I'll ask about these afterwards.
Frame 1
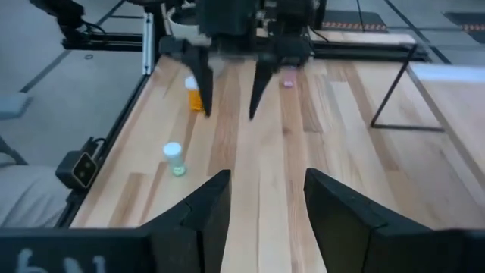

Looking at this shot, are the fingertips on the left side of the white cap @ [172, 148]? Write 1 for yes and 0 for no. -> 0
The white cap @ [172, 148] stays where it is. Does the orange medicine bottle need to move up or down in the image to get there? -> Down
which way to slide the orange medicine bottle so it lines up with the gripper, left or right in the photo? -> Right
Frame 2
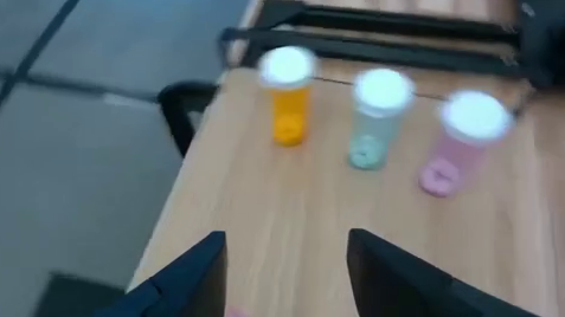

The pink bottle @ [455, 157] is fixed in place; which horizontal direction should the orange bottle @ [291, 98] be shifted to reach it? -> Right
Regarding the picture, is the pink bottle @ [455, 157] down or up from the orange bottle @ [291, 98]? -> Down
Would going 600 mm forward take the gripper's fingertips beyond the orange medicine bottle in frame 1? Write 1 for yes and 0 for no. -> 1
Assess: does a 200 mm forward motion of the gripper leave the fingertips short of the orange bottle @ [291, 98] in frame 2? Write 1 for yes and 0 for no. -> 0
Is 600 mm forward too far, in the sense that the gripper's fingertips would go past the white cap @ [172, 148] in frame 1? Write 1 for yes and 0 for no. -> 1
